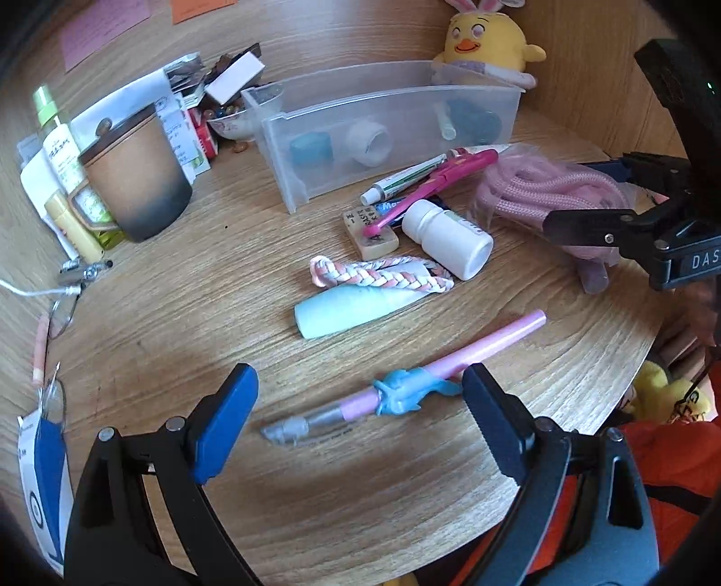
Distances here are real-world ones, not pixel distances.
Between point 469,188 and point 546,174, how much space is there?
0.067 meters

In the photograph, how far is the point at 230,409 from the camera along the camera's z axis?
0.274 ft

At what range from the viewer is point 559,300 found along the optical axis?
135 millimetres

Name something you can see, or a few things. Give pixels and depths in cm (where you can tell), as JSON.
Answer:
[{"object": "blue dolphin grip", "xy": [406, 388], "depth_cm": 10.7}, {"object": "brown mug", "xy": [135, 176], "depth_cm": 15.9}, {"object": "white pill bottle", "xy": [451, 239], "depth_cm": 13.6}, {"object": "braided band", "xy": [383, 280]}, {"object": "mint tube", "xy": [352, 311], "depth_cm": 13.1}]

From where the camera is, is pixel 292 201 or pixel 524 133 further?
pixel 524 133

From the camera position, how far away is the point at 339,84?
0.856 feet

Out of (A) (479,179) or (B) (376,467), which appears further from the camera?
(A) (479,179)

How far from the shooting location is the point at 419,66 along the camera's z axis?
0.272 meters

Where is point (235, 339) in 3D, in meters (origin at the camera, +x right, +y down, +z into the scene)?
(-0.069, 0.027, 0.141)

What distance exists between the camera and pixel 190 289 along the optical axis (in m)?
0.166

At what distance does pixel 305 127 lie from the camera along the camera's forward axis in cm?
15.2

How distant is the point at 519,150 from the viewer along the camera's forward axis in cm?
17.2

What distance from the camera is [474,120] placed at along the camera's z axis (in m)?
0.204

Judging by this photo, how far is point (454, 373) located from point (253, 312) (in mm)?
112

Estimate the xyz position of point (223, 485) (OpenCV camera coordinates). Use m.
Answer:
(-0.064, 0.091, 0.095)

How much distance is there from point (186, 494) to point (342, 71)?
0.367m

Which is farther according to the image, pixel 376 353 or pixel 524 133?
pixel 524 133
